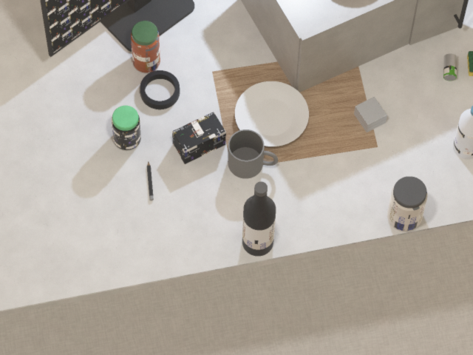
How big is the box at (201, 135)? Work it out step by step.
True size ≈ 12.7 cm
Opposite edges: (176, 148), (222, 126)
Size in pixels = √((222 - 176)² + (148 - 126)²) = 51 px
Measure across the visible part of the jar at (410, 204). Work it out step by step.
True size ≈ 8.4 cm
Opposite edges: (389, 199), (424, 207)
Size in pixels = √((424 - 389)² + (207 - 199)²) = 36 px
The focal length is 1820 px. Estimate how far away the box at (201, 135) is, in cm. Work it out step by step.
Distance = focal length × true size / size in pixels = 1820 × 12.7 / 51 = 453.2 cm
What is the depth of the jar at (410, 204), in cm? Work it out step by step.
Distance = focal length × true size / size in pixels = 1820 × 8.4 / 36 = 424.7 cm
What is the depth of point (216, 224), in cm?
440.1
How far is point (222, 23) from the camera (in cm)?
465.2
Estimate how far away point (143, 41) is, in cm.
445.2
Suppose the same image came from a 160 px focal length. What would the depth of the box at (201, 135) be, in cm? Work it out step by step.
Distance = focal length × true size / size in pixels = 160 × 12.7 / 51 = 39.8 cm
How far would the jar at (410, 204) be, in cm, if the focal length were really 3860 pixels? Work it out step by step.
Distance = focal length × true size / size in pixels = 3860 × 8.4 / 36 = 900.7 cm
